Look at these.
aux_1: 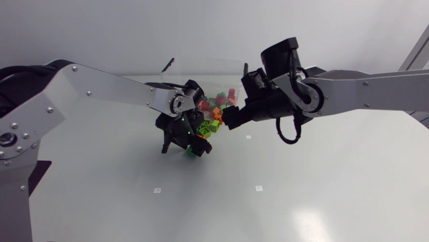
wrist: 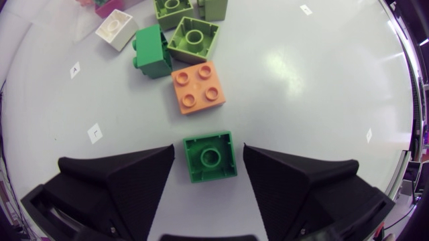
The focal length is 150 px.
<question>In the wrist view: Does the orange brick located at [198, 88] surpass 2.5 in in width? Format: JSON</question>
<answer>{"estimate": false}</answer>
